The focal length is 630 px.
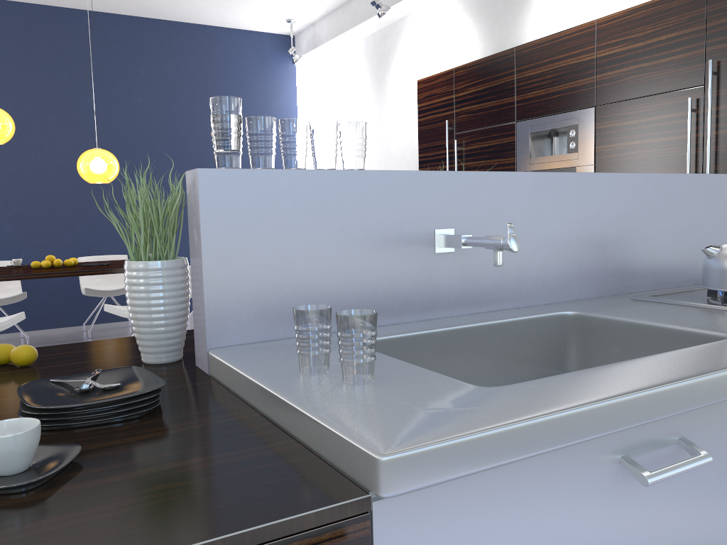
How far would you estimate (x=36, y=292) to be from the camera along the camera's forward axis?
6.89m

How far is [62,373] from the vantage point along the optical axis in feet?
4.65

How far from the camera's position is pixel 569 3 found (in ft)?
15.3

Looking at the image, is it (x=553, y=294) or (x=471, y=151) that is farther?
(x=471, y=151)

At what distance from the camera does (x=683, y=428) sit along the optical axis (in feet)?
3.54

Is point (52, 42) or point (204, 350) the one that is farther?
point (52, 42)

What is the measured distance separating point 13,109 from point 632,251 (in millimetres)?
6708

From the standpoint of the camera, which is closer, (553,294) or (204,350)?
(204,350)

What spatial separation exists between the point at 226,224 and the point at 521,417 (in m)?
0.79

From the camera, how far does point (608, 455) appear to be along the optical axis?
986 mm

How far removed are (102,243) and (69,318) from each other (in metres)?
0.91

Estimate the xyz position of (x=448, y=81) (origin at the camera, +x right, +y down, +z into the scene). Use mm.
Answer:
(792, -1779, 5877)

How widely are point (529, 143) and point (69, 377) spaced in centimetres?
445

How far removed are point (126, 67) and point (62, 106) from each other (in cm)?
84

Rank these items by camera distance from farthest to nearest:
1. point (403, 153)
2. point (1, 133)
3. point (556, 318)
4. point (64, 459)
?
point (403, 153), point (1, 133), point (556, 318), point (64, 459)

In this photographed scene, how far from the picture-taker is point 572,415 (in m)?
0.90

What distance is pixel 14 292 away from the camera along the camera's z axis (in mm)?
6308

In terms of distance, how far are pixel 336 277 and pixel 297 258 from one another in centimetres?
11

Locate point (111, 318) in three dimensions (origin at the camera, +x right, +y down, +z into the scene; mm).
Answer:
(-2924, 530, 7293)

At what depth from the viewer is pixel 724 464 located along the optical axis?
3.77 ft

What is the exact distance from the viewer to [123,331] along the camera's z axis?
6704 mm

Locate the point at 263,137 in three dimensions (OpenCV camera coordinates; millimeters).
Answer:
(-227, -305, 1422)

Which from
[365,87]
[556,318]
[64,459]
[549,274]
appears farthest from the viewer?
[365,87]
